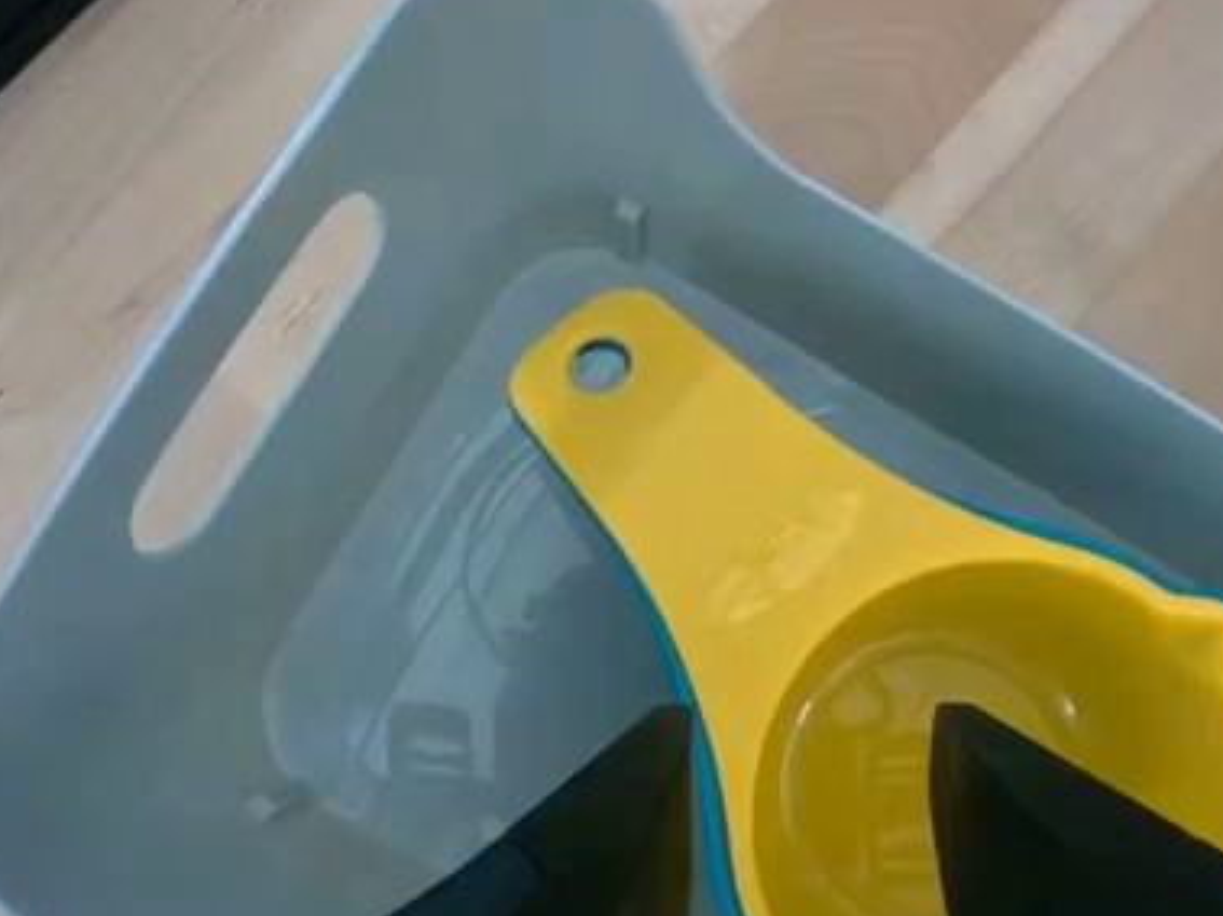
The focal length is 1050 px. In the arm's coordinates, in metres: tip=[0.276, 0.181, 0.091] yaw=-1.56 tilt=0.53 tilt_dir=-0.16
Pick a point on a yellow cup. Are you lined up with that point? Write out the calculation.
Yellow cup: pixel (855, 603)
Spot straight below the gripper: (758, 743)
Gap right in the picture ≈ 0.014 m
Gap up in the picture ≈ 0.020 m
Picture right, in the arm's axes = (cos(yaw), sin(yaw)) = (cos(-1.56), sin(-1.56)) = (0.011, -1.000)
Picture up, in the arm's axes = (-sin(yaw), cos(yaw)) = (1.000, 0.011)
Move = gap right × picture right + gap up × picture up = 0.014 × (0.011, -1.000) + 0.020 × (1.000, 0.011) = (0.020, -0.014) m
Target = tip + move = (0.276, 0.181) + (0.020, -0.014) = (0.296, 0.167) m
Distance to move = √(0.020² + (-0.014)²) = 0.024 m
Lined up (within 0.02 m)? 0.024 ≥ 0.02, so no
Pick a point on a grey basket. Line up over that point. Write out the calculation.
Grey basket: pixel (338, 648)
Spot straight below the gripper: (758, 743)
Gap right in the picture ≈ -0.072 m
Gap up in the picture ≈ 0.018 m
Picture right, in the arm's axes = (cos(yaw), sin(yaw)) = (cos(-1.56), sin(-1.56)) = (0.011, -1.000)
Picture up, in the arm's axes = (-sin(yaw), cos(yaw)) = (1.000, 0.011)
Move = gap right × picture right + gap up × picture up = -0.072 × (0.011, -1.000) + 0.018 × (1.000, 0.011) = (0.017, 0.072) m
Target = tip + move = (0.276, 0.181) + (0.017, 0.072) = (0.293, 0.253) m
Distance to move = √(0.017² + 0.072²) = 0.074 m
Lined up before moving (within 0.02 m)? 0.074 ≥ 0.02, so no
